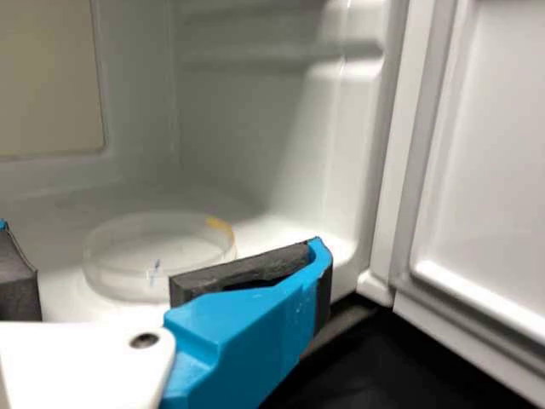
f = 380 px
Roughly how far is the petri dish seen at x=149, y=247 from the open door seen at x=477, y=196 in the actual scene in cm? Return JSON. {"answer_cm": 21.6}
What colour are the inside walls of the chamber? White
How far apart, point to point, are the incubator seen at x=281, y=137 and the point at x=331, y=63 in cm? Return JSON. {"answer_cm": 7.6}
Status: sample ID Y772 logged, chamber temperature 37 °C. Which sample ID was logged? Y772
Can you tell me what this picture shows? A gripper with blue and black fingers is in front of an open white chamber that has a clear round dish inside.
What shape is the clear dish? Round
For this image, determine the depth of the open door seen at x=477, y=196. Answer in cm. Return JSON. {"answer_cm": 20.9}
please estimate depth for the petri dish seen at x=149, y=247
Answer in cm. Return JSON. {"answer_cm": 28.0}
